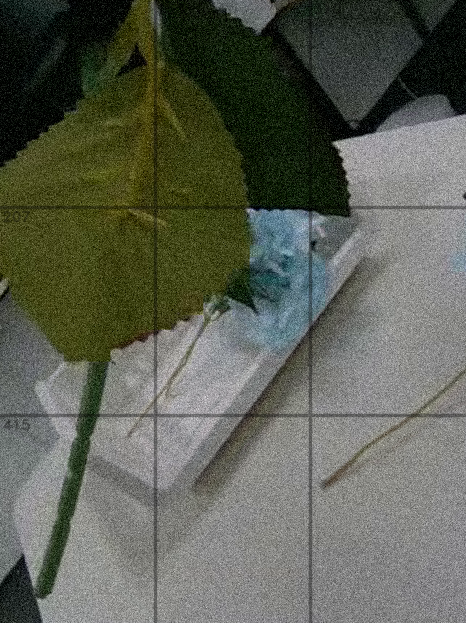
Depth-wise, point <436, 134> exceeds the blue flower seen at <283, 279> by 0.159 m.
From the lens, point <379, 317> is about 0.522 m away.
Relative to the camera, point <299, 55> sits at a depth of 2.454 m.
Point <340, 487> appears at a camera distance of 0.419 m.
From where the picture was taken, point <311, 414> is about 0.498 m away.
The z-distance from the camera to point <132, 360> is 0.754 m.
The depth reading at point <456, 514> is 0.340 m.
